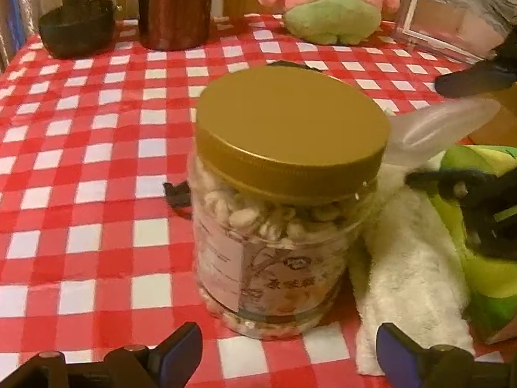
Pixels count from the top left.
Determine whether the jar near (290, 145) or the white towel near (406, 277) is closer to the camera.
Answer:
The jar is nearer the lens.
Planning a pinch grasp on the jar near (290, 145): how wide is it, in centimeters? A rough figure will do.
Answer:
Just about 9cm.
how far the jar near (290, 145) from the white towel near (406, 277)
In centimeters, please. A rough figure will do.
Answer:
Roughly 11cm in a straight line.
